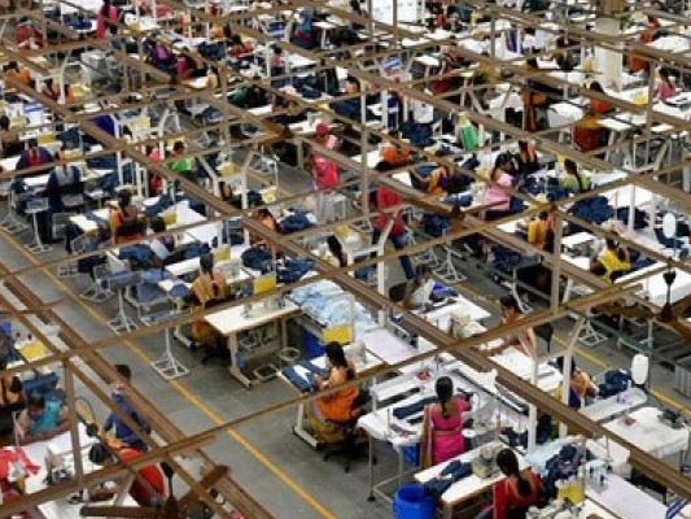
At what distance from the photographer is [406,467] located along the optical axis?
1449cm

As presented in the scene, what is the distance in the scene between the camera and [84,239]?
61.2 ft

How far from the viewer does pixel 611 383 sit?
45.8ft

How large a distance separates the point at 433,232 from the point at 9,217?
748 centimetres

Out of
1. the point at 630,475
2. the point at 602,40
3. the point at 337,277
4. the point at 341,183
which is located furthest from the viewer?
the point at 341,183

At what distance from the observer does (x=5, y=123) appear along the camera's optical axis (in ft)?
69.0

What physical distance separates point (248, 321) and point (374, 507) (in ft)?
10.5

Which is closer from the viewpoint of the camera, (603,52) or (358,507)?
(358,507)

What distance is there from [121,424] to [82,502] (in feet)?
5.16

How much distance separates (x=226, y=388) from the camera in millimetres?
16355

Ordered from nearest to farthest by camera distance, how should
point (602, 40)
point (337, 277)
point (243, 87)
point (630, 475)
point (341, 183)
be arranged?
point (337, 277), point (630, 475), point (602, 40), point (341, 183), point (243, 87)

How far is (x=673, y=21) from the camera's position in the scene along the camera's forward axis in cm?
1901

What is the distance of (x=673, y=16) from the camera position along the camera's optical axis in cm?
1946

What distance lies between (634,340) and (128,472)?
949 centimetres

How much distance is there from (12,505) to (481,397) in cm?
703

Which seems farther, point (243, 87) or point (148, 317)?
point (243, 87)

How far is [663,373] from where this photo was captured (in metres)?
16.5

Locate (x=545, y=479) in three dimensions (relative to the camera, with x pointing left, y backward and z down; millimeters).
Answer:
(-1853, -12498, 2040)

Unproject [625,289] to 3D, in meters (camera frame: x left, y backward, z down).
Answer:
(-2.17, -10.46, 0.24)

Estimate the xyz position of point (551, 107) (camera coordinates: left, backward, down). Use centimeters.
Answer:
(-347, -2266, -256)

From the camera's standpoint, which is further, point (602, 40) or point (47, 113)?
point (47, 113)

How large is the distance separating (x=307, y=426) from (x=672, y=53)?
253 inches

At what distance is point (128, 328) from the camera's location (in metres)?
17.8
